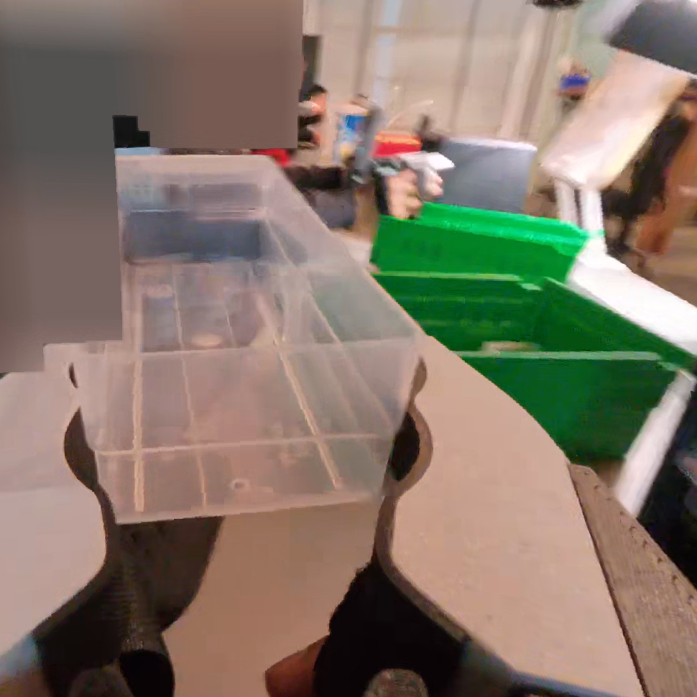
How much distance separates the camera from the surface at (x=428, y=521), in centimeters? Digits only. 8.1
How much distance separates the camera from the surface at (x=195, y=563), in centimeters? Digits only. 32.2
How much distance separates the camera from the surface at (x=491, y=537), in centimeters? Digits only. 8.0
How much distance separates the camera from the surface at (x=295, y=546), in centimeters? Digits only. 36.8
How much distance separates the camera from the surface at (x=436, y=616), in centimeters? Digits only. 6.9
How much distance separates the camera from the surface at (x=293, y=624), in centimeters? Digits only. 31.0
